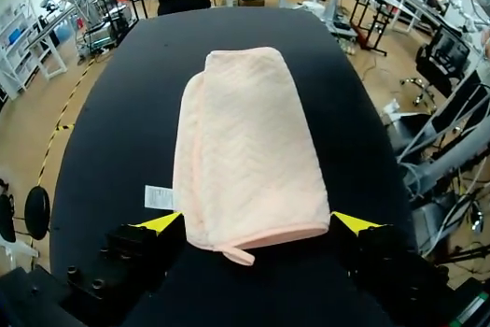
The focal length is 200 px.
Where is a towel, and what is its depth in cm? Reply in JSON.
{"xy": [249, 187], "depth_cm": 23.0}
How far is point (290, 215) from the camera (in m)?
0.208
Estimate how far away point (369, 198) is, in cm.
26.5
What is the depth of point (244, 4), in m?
1.728
